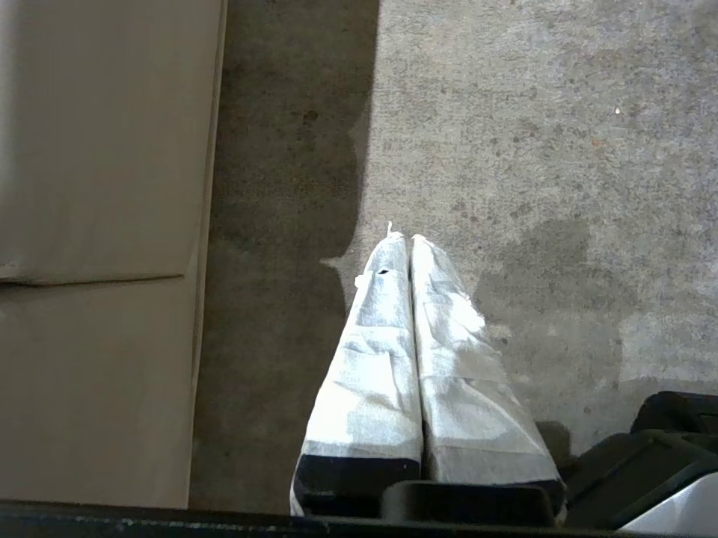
Which is nearer to us in this shot, the spot at (x=55, y=347) or the spot at (x=531, y=190)?
spot at (x=55, y=347)
Length of the straight line joining the spot at (x=55, y=347) and the spot at (x=115, y=51) in inches? Roughly is fine. Just the number.
6
From this vantage point, how far off is the spot at (x=115, y=51) in inches? Roughly is fine. Just the number.
9
Please tell me the depth of the spot at (x=616, y=291) as seen from the camera. Give it in inches. Roughly is fine. Just the number.
22
Compared with the spot at (x=7, y=391), is the spot at (x=202, y=113) closer to the camera?
No
What distance is the spot at (x=245, y=68) from the camera at in inches? Roughly is fine. Just the number.
22
Distance from the spot at (x=616, y=291) to the spot at (x=7, y=391) in inches? Roughly is fine. Just the number.
22
Report the point-to-point distance between the spot at (x=202, y=113) and the spot at (x=245, y=68). Give it in inches. Roughly is fine. Just the number.
9
